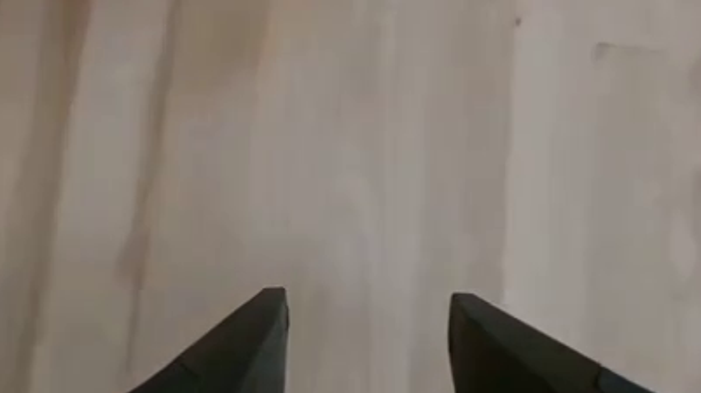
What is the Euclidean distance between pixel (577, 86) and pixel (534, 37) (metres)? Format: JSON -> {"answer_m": 0.04}
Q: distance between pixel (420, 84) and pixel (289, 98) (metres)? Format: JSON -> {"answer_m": 0.07}
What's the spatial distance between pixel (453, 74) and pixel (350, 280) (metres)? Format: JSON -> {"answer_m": 0.13}
